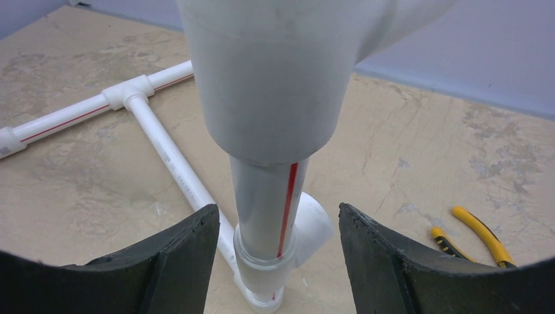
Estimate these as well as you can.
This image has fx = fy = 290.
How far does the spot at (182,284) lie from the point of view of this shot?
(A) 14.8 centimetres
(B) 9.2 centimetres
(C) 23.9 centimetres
B
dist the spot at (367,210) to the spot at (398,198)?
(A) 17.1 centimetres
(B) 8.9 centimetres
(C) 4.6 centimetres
C
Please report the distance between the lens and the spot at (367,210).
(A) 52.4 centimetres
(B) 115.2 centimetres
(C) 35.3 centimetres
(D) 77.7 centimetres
C
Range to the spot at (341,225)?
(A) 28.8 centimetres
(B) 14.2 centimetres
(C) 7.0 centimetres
B
